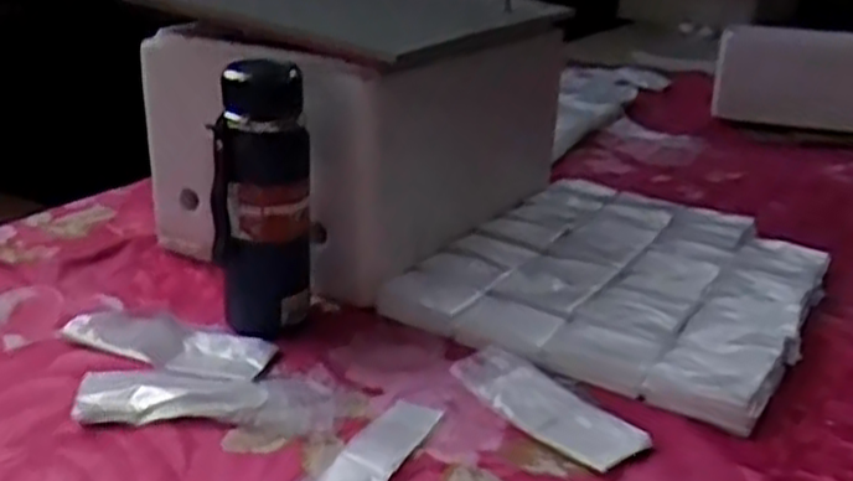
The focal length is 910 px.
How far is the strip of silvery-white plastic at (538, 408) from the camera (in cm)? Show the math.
Opposite edges: (461, 359), (626, 458)
True span: about 15.2 cm
Apparent span = sqrt((626 - 461)^2 + (458 - 359)^2) = 192 px
Depth = focal length * true span / apparent span = 910 * 15.2 / 192 = 72.0 cm
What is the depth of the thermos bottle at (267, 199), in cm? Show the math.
Opposite edges: (258, 59), (263, 337)
True span: about 24.2 cm
Apparent span = sqrt((263 - 258)^2 + (337 - 59)^2) = 278 px
Depth = focal length * true span / apparent span = 910 * 24.2 / 278 = 79.2 cm
